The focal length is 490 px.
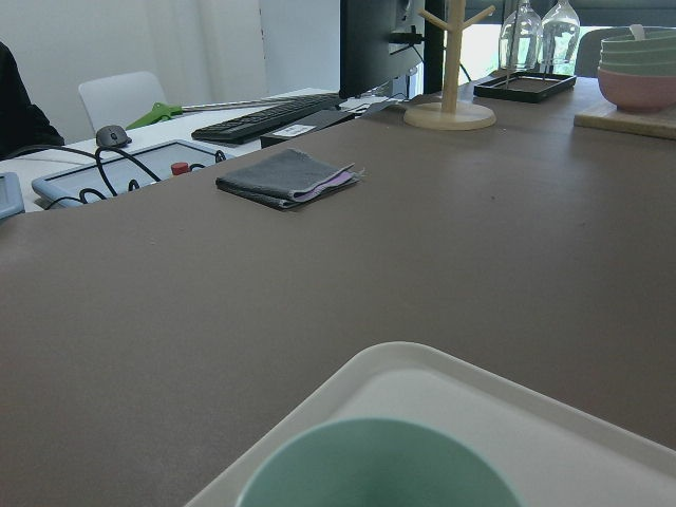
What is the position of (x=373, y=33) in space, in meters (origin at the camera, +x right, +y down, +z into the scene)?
(0.061, -0.388, 0.855)

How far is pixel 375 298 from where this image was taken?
1.176ft

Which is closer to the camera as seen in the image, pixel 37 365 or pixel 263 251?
pixel 37 365

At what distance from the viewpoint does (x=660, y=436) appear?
241mm

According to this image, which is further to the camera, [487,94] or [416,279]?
[487,94]

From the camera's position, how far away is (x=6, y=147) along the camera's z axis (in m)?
1.283

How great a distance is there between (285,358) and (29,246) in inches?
12.03

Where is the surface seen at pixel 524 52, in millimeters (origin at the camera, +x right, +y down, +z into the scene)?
(376, -413, 992)

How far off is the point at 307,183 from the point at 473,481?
0.409 meters

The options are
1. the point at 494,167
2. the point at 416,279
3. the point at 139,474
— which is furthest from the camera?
the point at 494,167

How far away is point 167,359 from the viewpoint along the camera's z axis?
30.7 cm

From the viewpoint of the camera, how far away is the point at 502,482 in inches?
6.61

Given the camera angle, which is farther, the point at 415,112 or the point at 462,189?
the point at 415,112

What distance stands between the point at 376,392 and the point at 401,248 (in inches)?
6.97

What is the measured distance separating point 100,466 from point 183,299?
0.478ft

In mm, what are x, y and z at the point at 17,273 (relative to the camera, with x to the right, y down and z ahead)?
(-270, 14, 413)

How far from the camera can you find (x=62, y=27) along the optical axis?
1.888 meters

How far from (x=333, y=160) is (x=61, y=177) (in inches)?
19.85

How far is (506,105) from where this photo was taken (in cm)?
87.9

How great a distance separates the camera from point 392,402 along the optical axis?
0.865 feet

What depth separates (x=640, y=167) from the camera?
1.885 feet

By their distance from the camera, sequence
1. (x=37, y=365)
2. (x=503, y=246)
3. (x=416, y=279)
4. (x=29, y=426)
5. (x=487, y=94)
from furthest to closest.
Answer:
1. (x=487, y=94)
2. (x=503, y=246)
3. (x=416, y=279)
4. (x=37, y=365)
5. (x=29, y=426)

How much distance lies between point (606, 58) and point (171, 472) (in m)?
0.785
